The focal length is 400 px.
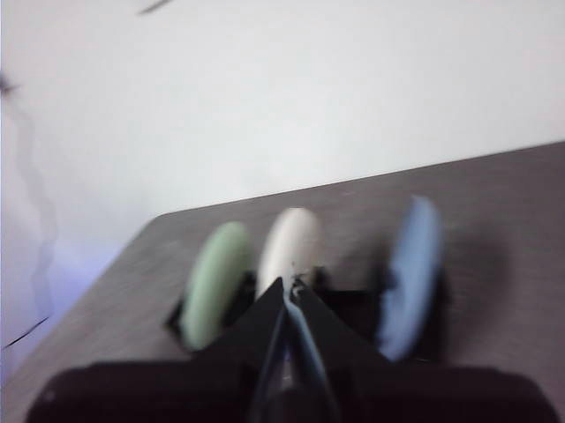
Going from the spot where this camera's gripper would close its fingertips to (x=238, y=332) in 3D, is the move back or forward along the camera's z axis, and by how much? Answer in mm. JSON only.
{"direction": "back", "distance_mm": 43}

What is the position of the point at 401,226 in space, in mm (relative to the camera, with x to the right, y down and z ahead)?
(192, 29, 684)

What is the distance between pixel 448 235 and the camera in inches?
24.42

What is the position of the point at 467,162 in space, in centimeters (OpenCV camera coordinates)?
(33.4, -9.0, 75.0)

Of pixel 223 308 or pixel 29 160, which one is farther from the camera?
pixel 29 160

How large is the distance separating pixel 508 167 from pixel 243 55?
0.53 metres

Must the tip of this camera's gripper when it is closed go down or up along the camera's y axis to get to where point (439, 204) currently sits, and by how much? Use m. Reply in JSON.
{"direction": "up", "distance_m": 0.037}

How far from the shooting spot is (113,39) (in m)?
0.85

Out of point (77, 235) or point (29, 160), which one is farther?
point (77, 235)

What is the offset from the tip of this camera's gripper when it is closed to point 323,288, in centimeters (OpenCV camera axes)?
(5.1, 9.1, 45.9)

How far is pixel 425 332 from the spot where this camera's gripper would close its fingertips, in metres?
0.34

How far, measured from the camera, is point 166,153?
3.328ft

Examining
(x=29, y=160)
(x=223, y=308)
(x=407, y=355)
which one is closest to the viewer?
(x=407, y=355)

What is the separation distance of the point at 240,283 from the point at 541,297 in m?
0.41

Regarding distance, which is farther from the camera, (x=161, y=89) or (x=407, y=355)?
(x=161, y=89)

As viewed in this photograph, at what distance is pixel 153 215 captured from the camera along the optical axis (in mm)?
1194

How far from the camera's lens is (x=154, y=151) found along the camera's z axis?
101.9 cm

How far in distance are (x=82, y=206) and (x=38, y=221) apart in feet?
0.98

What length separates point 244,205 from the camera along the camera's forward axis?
100.1cm

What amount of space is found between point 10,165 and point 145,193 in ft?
1.63

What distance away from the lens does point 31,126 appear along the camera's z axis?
110.1cm

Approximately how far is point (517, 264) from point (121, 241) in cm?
118.5

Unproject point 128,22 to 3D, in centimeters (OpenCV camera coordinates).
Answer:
(-32.6, -38.1, 81.0)

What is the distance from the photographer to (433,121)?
29.15 inches

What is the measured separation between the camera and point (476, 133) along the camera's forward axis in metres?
0.73

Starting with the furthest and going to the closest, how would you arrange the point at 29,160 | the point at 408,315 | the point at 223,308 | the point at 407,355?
the point at 29,160
the point at 223,308
the point at 407,355
the point at 408,315

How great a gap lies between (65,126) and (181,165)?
331mm
